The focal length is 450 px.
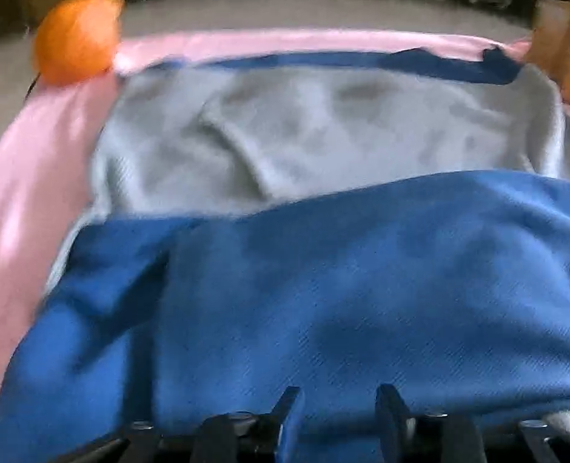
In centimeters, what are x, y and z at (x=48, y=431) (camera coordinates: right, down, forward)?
(-9.4, 7.2, 14.4)

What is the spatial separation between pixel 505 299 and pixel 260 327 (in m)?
0.104

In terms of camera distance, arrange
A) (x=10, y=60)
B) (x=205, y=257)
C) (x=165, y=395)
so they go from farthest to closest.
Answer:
(x=10, y=60)
(x=205, y=257)
(x=165, y=395)

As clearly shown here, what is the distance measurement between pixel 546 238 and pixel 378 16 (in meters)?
1.846

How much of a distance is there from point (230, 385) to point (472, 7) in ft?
8.018

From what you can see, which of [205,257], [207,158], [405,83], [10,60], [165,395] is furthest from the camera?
[10,60]

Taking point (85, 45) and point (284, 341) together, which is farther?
point (85, 45)

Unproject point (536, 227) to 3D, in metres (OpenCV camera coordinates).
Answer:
(0.129, -0.005, 0.208)

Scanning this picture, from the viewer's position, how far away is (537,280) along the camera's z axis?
185 mm

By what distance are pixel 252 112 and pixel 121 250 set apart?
174 mm

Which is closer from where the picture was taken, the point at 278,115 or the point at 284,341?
the point at 284,341

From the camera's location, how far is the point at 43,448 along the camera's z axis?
13.9cm

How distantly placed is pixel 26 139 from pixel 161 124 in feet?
0.465

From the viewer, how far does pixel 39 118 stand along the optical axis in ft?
1.259

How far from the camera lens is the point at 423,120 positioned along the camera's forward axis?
343 mm

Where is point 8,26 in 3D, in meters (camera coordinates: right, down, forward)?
(-1.406, -1.064, 1.789)

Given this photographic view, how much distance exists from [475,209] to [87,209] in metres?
0.220

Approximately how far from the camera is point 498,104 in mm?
371

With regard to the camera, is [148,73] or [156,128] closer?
[156,128]

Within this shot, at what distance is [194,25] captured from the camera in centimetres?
169.2

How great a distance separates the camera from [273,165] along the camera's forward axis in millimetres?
293

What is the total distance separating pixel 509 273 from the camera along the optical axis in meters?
0.185

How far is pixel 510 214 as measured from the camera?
20.8cm
